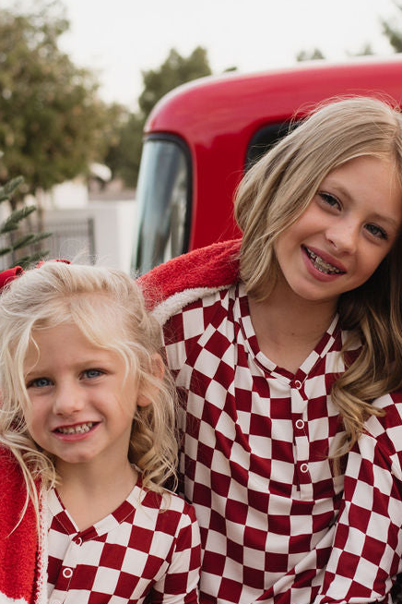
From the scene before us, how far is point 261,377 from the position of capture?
2297 millimetres

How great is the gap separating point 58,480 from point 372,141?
0.92 metres

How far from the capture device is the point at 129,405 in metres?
2.15

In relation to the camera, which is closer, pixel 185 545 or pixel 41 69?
pixel 185 545

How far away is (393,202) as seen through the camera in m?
2.17

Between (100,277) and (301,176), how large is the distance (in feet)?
1.48

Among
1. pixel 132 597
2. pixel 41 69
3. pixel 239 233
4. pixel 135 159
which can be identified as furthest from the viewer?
pixel 135 159

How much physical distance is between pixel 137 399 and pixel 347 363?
0.44 metres

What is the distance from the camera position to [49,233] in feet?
11.8

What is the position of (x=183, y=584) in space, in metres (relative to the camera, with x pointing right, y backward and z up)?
(-0.04, -2.16, -0.56)

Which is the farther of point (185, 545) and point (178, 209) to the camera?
point (178, 209)

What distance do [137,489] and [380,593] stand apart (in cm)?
53

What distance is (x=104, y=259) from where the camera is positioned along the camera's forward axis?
235 cm

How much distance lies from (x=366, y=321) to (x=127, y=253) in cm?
2089

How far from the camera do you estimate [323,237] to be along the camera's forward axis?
217 centimetres

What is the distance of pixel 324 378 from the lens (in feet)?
7.45

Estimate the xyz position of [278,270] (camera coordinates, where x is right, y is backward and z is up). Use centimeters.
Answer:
(17, -234, 7)

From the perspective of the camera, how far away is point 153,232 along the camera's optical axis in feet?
13.2

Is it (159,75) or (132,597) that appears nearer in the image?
(132,597)

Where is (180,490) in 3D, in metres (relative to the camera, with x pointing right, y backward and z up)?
(-0.05, -2.39, -0.41)

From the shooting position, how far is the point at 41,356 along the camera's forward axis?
2.12 meters

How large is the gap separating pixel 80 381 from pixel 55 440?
12 centimetres

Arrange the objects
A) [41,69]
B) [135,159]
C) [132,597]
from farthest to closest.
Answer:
[135,159], [41,69], [132,597]
